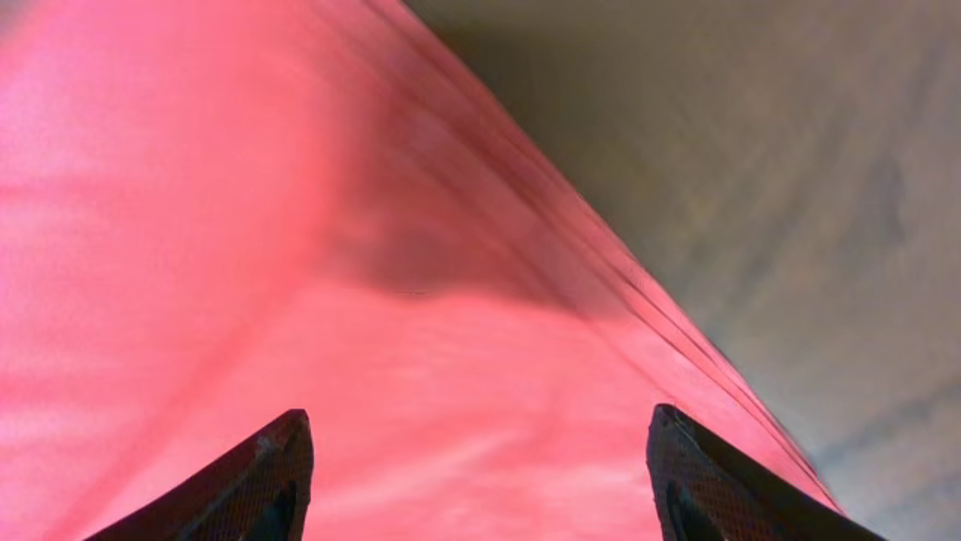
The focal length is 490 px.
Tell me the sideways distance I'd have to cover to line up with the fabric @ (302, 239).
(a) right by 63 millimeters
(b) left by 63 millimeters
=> (b)
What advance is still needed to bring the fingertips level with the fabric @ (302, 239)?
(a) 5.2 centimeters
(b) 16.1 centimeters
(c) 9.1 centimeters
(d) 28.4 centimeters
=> (c)
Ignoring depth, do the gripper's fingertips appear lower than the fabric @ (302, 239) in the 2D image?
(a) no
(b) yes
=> (b)
